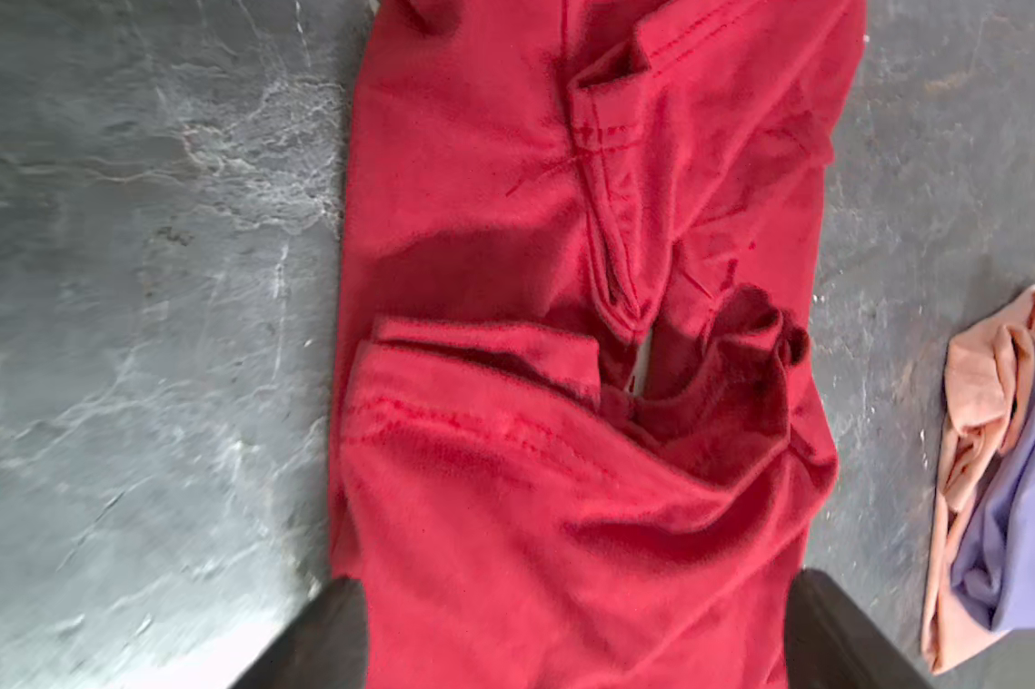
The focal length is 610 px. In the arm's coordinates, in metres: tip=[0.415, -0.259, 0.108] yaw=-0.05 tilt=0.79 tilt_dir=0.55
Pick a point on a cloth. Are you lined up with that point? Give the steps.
Cloth: at (618, 40)
Going straight down, the gripper lands at: (380, 479)
Error right in the picture: about 0.084 m
Error up in the picture: about 0.115 m
Picture right, in the arm's axes = (cos(yaw), sin(yaw)) = (cos(-0.05), sin(-0.05)) = (0.999, -0.050)
Picture up, in the arm's axes = (-sin(yaw), cos(yaw)) = (0.050, 0.999)
Move = error right * picture right + error up * picture up = 0.084 * (0.999, -0.050) + 0.115 * (0.050, 0.999) = (0.090, 0.111) m
Target = tip + move = (0.415, -0.259) + (0.090, 0.111) = (0.505, -0.148) m
Length of the move = sqrt(0.090^2 + 0.111^2) = 0.143 m
Lined up (within 0.02 m)? 0.143 >= 0.02, so no
